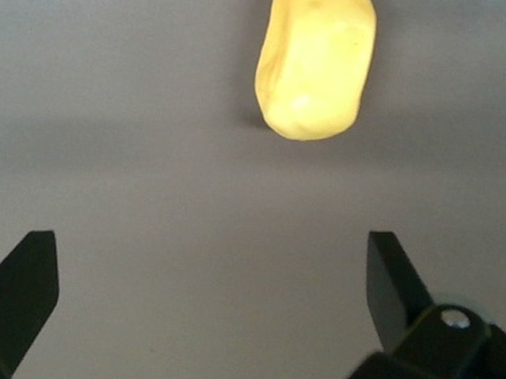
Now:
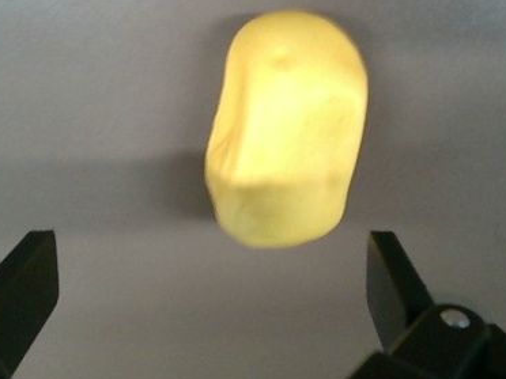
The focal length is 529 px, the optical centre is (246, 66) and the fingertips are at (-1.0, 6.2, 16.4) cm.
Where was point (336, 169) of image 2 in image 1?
[352, 79]
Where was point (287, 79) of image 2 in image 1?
[318, 14]
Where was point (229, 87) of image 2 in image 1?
[274, 21]
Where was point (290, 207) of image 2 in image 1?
[319, 107]
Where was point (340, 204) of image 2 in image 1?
[354, 107]
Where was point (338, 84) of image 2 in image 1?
[354, 18]
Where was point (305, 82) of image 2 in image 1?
[331, 16]
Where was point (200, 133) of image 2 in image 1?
[248, 60]
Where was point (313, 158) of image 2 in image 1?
[335, 71]
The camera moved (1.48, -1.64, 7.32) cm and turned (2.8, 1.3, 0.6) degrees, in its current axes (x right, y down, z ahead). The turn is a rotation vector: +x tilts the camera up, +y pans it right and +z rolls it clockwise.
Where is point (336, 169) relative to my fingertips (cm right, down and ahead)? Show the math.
Match in image 1: (352, 79)
Lens distortion: small
Without the rotation = (352, 79) rotated by (-2.8, -1.3, -0.6) degrees = (340, 104)
Disparity in y = 104 - 169 = -65 px
Pixels from centre = 104 - 66 = 38 px
Depth = (focal length × move down - pixels from centre × move ahead) / disparity = (529 × (-1.64) - 38 × 7.32) / (-65) = (-867.56 - 278.16) / (-65) = -1145.72 / (-65) = 17.6 cm
Right of the camera = (x - centre x) × depth / focal length = (336 - 246) × 17.6 / 529 = 3.0 cm
Down from the camera = (y - centre y) × depth / focal length = (169 - 66) × 17.6 / 529 = 3.4 cm
From the fingertips = (right, down, depth) - fingertips = (3.0, 3.4, 17.6) - (-1.0, 6.2, 16.4) = (4.0, -2.8, 1.2) cm
Between the fingers? no
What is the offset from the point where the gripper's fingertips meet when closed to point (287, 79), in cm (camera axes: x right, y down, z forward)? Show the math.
Match in image 1: (318, 14)
Lens distortion: small
Without the rotation = (318, 14) rotated by (-2.8, -1.3, -0.6) degrees = (305, 39)
Disparity in y = 39 - 79 = -40 px
Pixels from centre = 39 - 66 = -27 px
Depth = (focal length × move down - pixels from centre × move ahead) / disparity = (529 × (-1.64) - (-27) × 7.32) / (-40) = (-867.56 - (-197.64)) / (-40) = -669.92 / (-40) = 16.7 cm
Right of the camera = (x - centre x) × depth / focal length = (287 - 246) × 16.7 / 529 = 1.3 cm
Down from the camera = (y - centre y) × depth / focal length = (79 - 66) × 16.7 / 529 = 0.4 cm
From the fingertips = (right, down, depth) - fingertips = (1.3, 0.4, 16.7) - (-1.0, 6.2, 16.4) = (2.3, -5.8, 0.3) cm
Between the fingers? no
